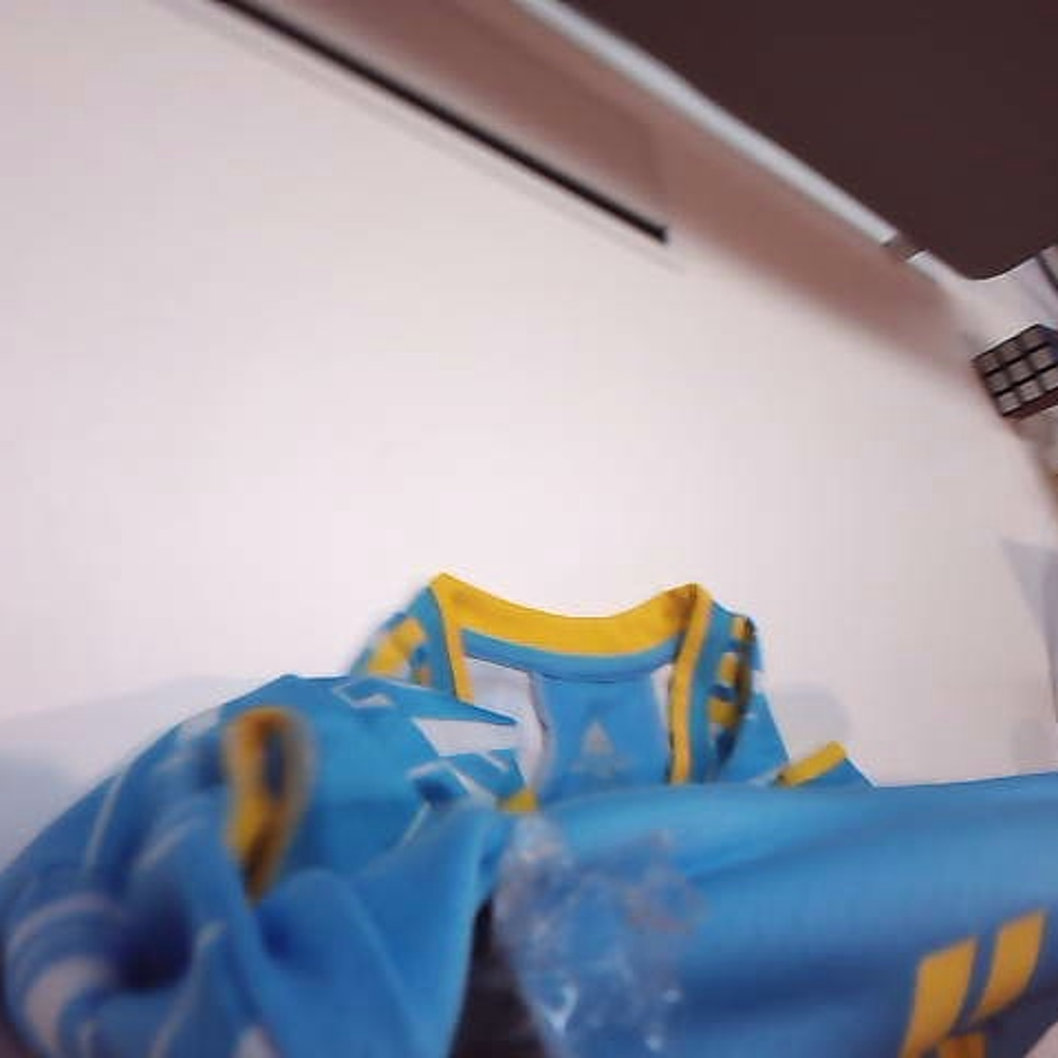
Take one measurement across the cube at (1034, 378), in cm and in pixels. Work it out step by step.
Physical span ≈ 7.3 cm
Edge pixels: (1012, 335), (1050, 409)
Span in the image = √((1050 − 1012)² + (409 − 335)²) = 83 px
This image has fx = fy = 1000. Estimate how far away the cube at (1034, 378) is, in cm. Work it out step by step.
Distance = focal length × physical span ÷ span in the image = 1000 × 7.3 ÷ 83 = 88.0 cm
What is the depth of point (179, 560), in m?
0.31
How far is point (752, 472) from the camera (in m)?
0.56
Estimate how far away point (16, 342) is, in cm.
30.0
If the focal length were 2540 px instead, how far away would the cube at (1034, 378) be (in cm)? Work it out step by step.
Distance = focal length × physical span ÷ span in the image = 2540 × 7.3 ÷ 83 = 223.4 cm
